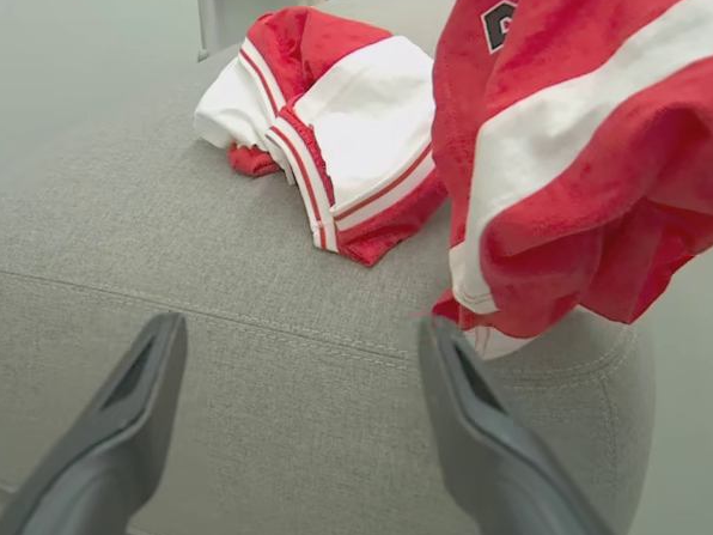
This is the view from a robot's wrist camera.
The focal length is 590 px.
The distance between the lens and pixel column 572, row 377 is 32.4 centimetres.
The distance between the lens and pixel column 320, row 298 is 34.7 centimetres.
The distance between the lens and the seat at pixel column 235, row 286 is 35.4 centimetres.
